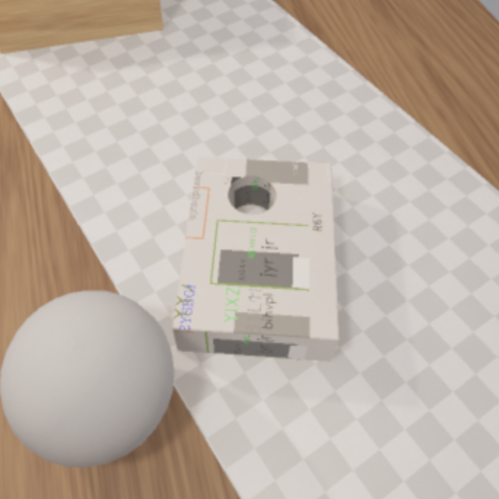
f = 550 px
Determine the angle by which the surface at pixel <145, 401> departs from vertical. 26 degrees
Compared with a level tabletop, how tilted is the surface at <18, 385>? 42 degrees
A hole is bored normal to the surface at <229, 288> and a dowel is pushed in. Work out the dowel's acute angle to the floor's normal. 0 degrees
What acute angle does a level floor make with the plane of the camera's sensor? 31 degrees
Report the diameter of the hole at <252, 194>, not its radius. 0.025 m
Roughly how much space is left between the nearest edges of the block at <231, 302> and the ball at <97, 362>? 0.006 m
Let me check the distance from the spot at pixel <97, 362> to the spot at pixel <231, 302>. 0.073 m
